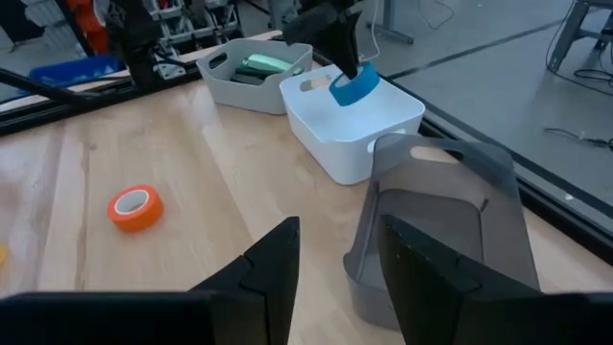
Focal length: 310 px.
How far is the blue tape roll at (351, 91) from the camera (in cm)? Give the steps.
Physical size ≈ 6.1 cm
Edge pixels: (333, 97), (375, 72)
Size in pixels = √((375 − 333)² + (97 − 72)²) = 49 px
Distance = focal length × physical size / size in pixels = 310 × 6.1 / 49 = 38.6 cm
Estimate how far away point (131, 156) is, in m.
0.513
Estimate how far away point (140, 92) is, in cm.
66.8
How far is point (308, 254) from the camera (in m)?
0.346
